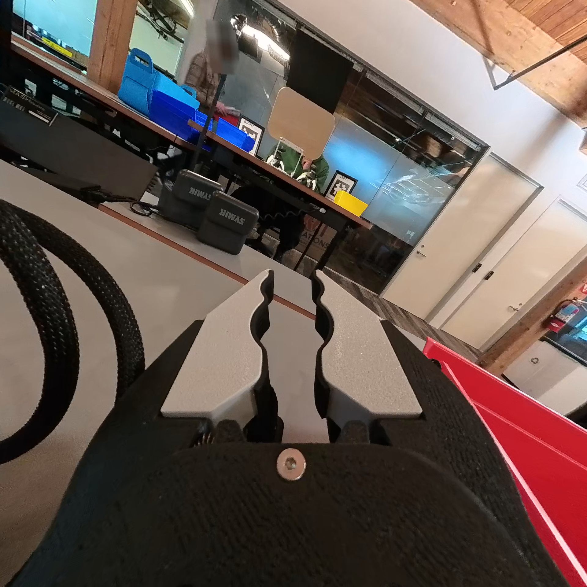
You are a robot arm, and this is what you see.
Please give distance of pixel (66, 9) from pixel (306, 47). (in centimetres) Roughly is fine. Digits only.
420
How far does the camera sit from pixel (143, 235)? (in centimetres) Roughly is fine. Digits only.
33
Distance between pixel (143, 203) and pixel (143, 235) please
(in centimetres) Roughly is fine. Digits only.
10
